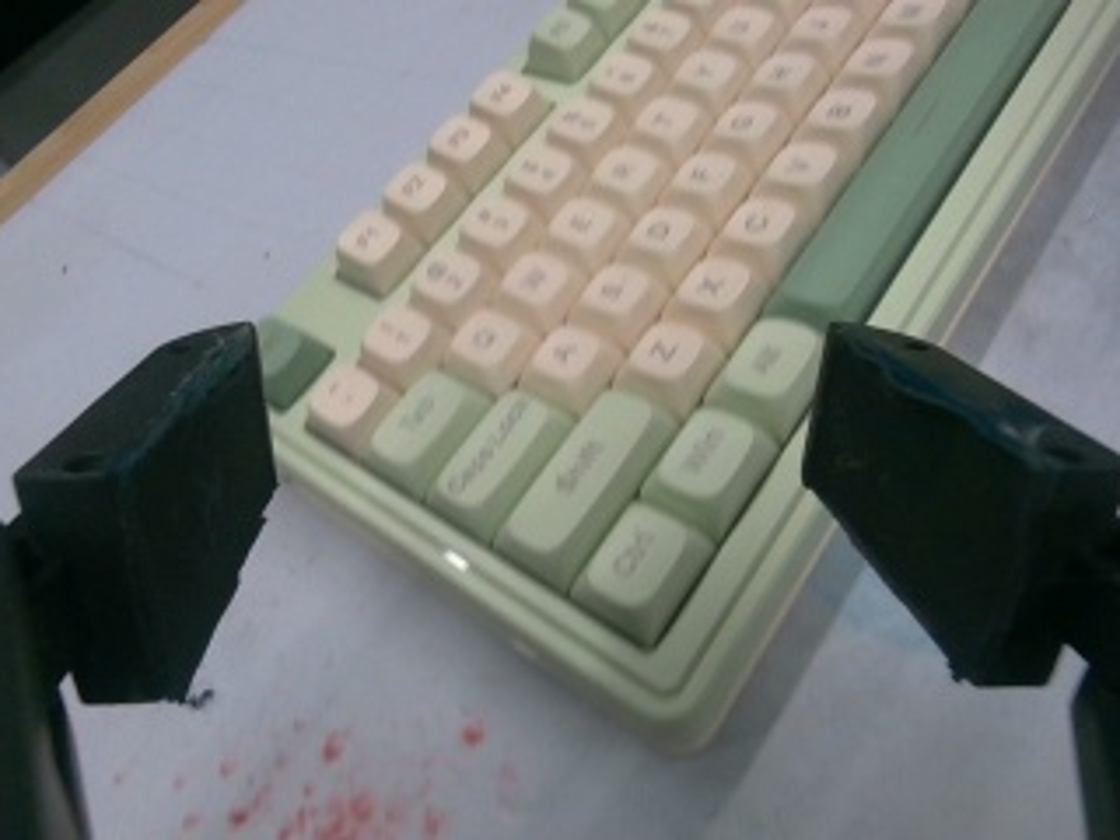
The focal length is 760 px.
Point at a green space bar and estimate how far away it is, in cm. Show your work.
Pixel: (852, 253)
Edge pixels: (883, 134), (950, 180)
Size in pixels = √((950 - 883)² + (180 - 134)²) = 81 px
Real size ≈ 1.7 cm
Depth = focal length · real size / size in pixels = 760 · 1.7 / 81 = 16.0 cm
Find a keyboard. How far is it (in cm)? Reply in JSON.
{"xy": [729, 173], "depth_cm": 17.4}
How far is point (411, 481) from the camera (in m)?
0.159
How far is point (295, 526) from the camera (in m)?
0.200
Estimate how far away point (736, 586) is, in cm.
13.3
